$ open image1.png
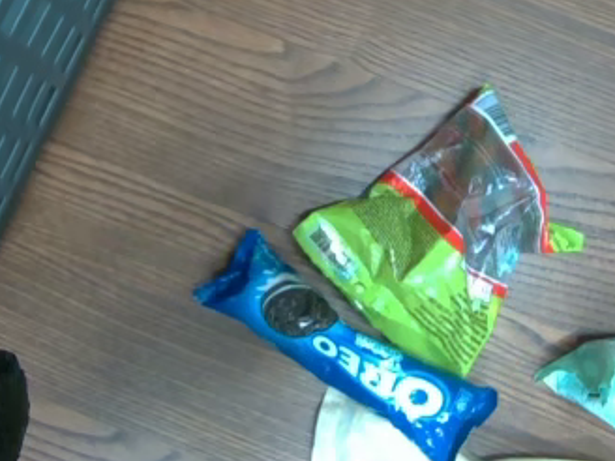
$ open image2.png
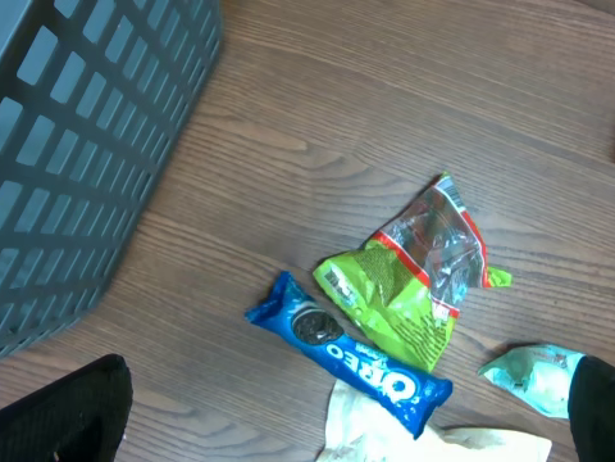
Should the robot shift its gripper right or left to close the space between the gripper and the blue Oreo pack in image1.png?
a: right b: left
a

